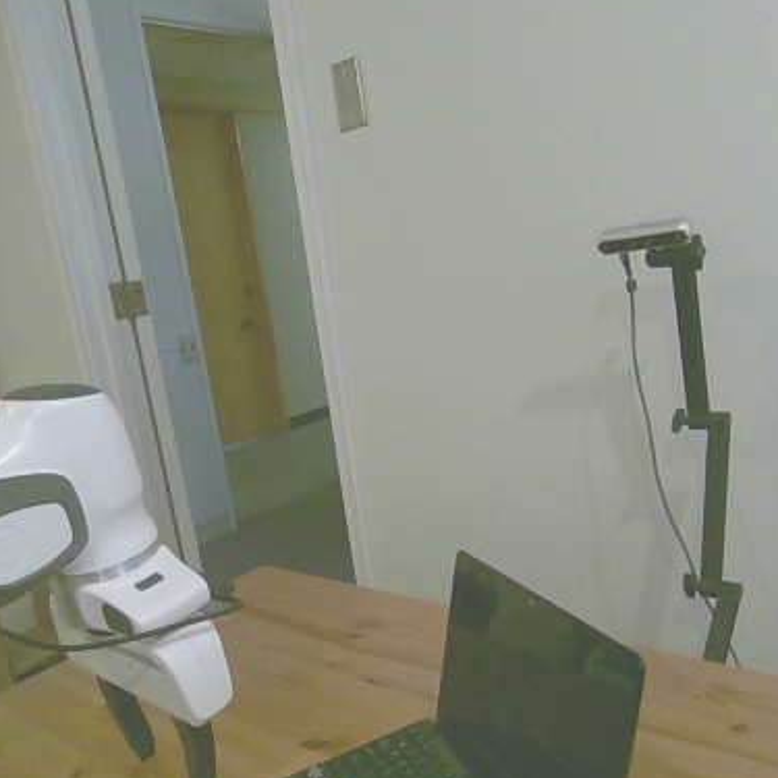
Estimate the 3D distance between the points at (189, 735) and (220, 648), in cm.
8.9
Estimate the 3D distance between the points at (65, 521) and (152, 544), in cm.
8.7
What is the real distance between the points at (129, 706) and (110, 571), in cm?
17.8
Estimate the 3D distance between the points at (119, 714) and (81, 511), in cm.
24.0
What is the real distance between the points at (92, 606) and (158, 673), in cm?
7.0
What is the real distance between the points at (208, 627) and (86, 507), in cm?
12.5
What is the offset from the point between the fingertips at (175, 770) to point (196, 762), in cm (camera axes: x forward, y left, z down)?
-5.1, -3.0, -2.5
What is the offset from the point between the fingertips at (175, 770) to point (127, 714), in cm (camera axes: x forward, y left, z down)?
0.5, 4.3, -4.7
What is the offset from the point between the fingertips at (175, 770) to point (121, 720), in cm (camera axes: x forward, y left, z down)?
0.6, 4.9, -4.1
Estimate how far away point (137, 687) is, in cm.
65.0
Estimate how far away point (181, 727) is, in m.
0.64
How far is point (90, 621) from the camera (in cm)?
60.7
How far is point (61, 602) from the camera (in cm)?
61.7
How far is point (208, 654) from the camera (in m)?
0.60
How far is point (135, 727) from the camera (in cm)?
72.5
